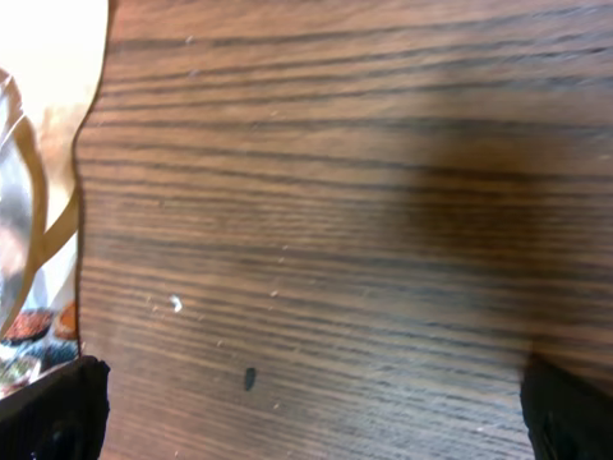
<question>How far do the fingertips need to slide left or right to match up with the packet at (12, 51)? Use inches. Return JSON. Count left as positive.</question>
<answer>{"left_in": 3.6}</answer>
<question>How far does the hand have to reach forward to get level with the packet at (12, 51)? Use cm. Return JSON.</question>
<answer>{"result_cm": 5.6}</answer>
